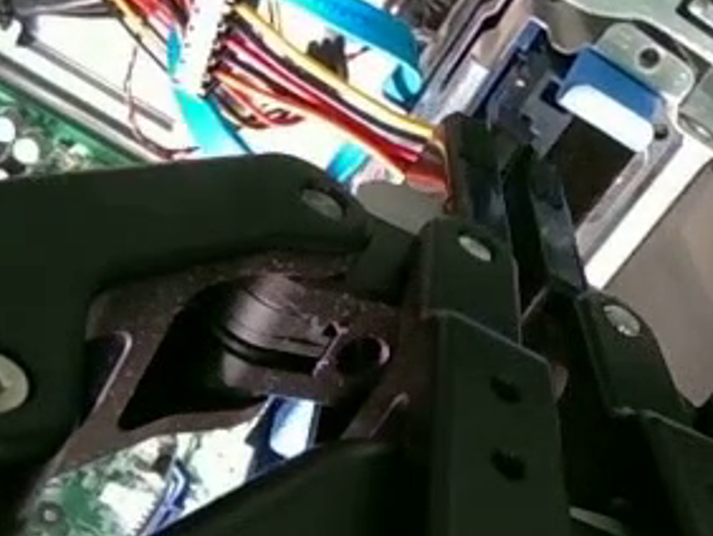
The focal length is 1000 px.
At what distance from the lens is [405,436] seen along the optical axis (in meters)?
0.092

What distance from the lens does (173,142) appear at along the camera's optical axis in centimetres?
33.7

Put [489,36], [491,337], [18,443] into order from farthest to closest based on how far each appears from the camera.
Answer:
1. [489,36]
2. [491,337]
3. [18,443]

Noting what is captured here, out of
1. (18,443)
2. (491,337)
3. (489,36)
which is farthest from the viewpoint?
(489,36)

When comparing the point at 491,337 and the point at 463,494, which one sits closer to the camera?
the point at 463,494

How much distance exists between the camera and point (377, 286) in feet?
0.385

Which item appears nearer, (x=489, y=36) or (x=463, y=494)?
(x=463, y=494)

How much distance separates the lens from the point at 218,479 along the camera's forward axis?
1.282ft

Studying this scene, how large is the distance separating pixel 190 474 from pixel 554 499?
1.066 ft

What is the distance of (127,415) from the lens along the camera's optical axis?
10.4 centimetres

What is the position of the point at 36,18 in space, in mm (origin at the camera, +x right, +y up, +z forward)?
(-102, 80, 327)

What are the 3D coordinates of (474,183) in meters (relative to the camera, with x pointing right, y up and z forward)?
(0.017, 0.012, 0.143)

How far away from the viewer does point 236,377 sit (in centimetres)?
11.1

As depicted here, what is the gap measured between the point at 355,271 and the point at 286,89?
0.189ft

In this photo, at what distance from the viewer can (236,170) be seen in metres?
0.111

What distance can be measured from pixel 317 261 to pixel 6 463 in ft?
0.162

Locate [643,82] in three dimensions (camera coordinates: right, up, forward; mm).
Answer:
(47, 31, 162)

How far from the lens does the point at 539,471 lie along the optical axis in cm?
8.4

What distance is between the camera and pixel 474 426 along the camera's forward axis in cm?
8.5

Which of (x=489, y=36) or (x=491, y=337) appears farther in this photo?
(x=489, y=36)

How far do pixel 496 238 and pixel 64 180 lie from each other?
0.177 ft

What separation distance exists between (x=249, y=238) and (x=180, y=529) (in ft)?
0.119
